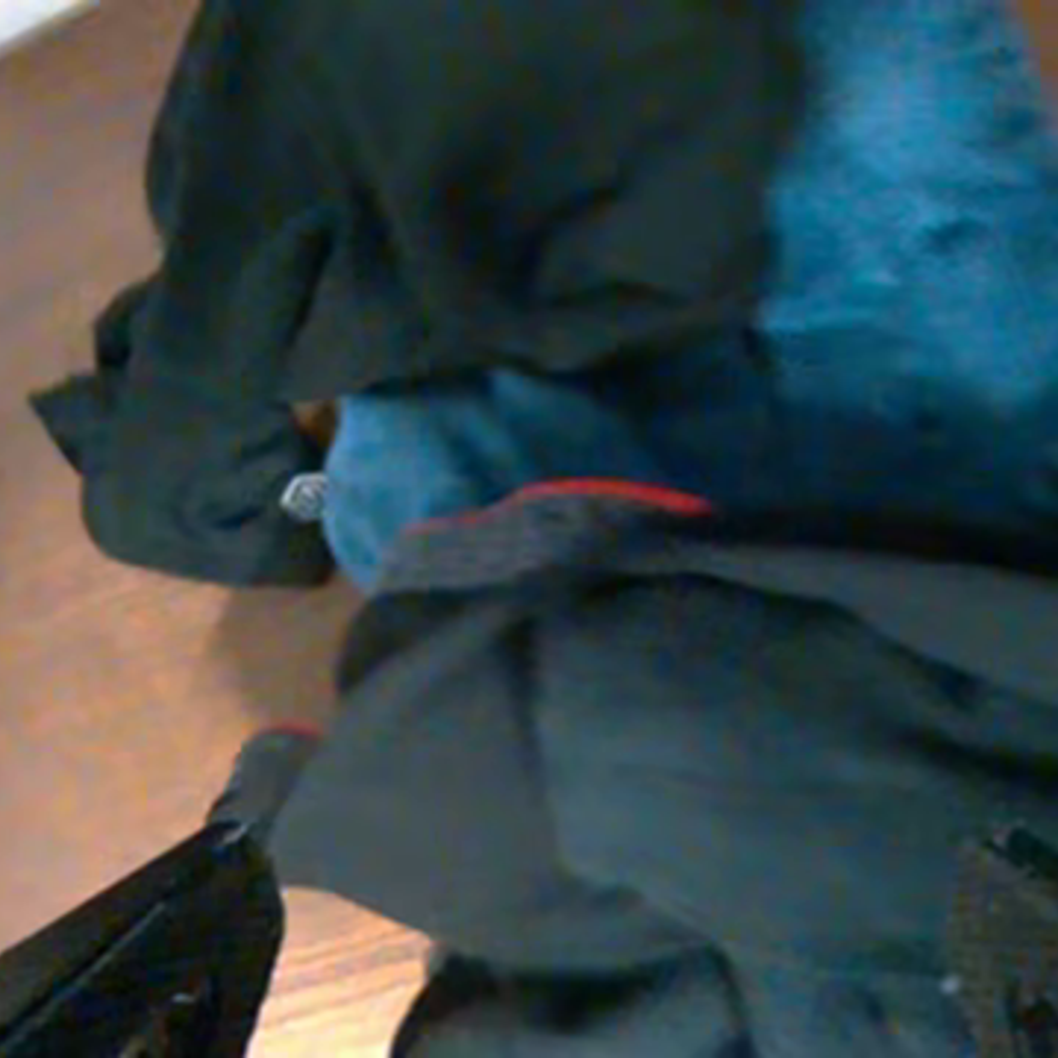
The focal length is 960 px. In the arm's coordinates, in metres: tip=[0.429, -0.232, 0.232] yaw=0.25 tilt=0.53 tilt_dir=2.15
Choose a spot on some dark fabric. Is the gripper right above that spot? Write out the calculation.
Dark fabric: pixel (686, 739)
Spot straight below the gripper: (703, 729)
Error right in the picture ~ -0.004 m
Error up in the picture ~ -0.002 m
Picture right, in the arm's axes = (cos(yaw), sin(yaw)) = (cos(0.25), sin(0.25)) = (0.969, 0.247)
Picture up, in the arm's axes = (-sin(yaw), cos(yaw)) = (-0.247, 0.969)
Move = error right * picture right + error up * picture up = -0.004 * (0.969, 0.247) + (-0.002) * (-0.247, 0.969) = (-0.003, -0.003) m
New position = tip + move = (0.429, -0.232) + (-0.003, -0.003) = (0.426, -0.235) m
Distance to move = sqrt((-0.003)**2 + (-0.003)**2) = 0.004 m
Lined up (within 0.02 m)? 0.004 < 0.02, so yes
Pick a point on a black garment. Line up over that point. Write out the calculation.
Black garment: pixel (456, 177)
Spot straight below the gripper: (703, 729)
Error right in the picture ~ -0.066 m
Error up in the picture ~ 0.134 m
Picture right, in the arm's axes = (cos(yaw), sin(yaw)) = (cos(0.25), sin(0.25)) = (0.969, 0.247)
Picture up, in the arm's axes = (-sin(yaw), cos(yaw)) = (-0.247, 0.969)
Move = error right * picture right + error up * picture up = -0.066 * (0.969, 0.247) + 0.134 * (-0.247, 0.969) = (-0.097, 0.114) m
New position = tip + move = (0.429, -0.232) + (-0.097, 0.114) = (0.332, -0.118) m
Distance to move = sqrt((-0.097)**2 + 0.114**2) = 0.150 m
Lined up already (within 0.02 m)? 0.150 >= 0.02, so no
